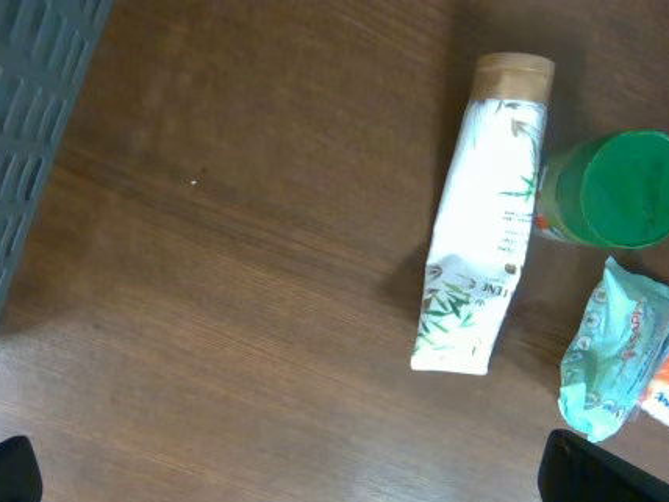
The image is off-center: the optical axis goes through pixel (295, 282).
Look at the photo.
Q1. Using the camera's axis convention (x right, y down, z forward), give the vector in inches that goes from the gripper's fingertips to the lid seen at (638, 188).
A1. (7.6, -3.4, 7.3)

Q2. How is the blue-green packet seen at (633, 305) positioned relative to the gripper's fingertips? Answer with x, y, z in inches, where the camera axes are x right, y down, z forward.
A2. (9.0, -0.7, 9.5)

